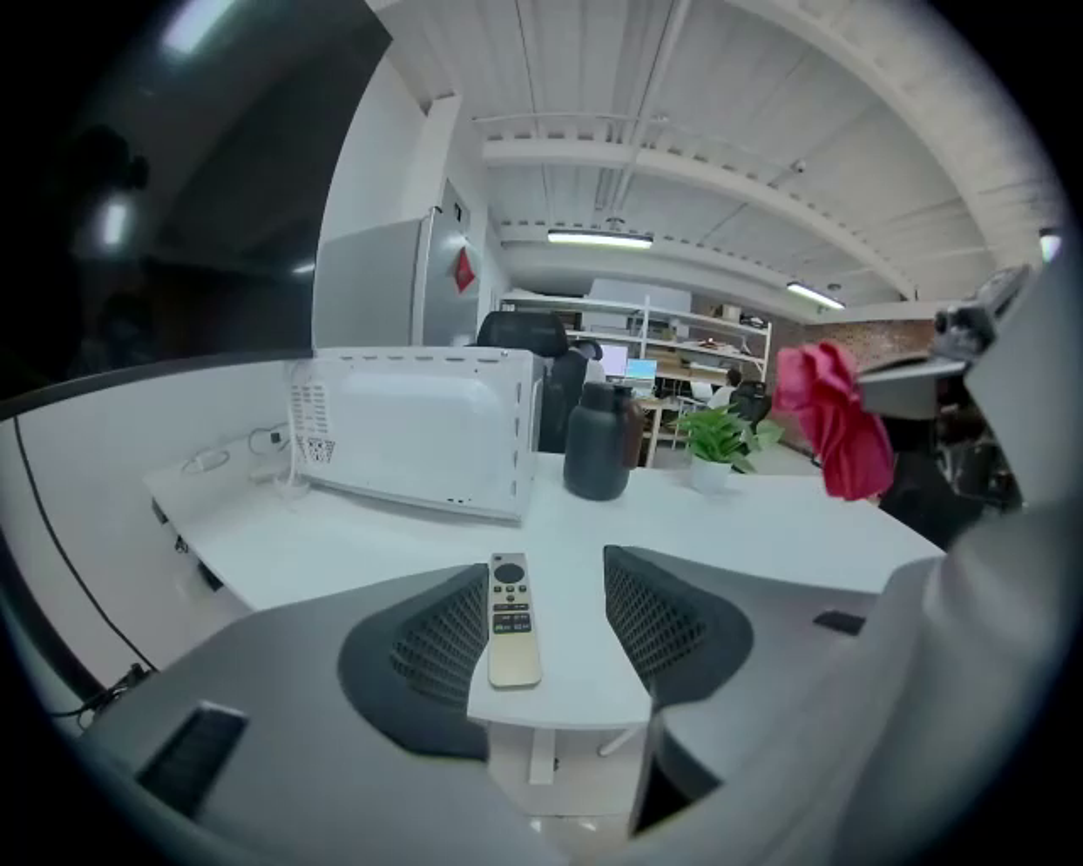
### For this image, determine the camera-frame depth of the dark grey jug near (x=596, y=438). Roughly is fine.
45 centimeters

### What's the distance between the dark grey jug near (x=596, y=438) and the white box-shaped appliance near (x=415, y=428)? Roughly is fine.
30 centimeters

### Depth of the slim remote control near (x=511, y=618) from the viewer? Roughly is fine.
21 centimeters

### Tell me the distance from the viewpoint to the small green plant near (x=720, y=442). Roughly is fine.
52 centimeters

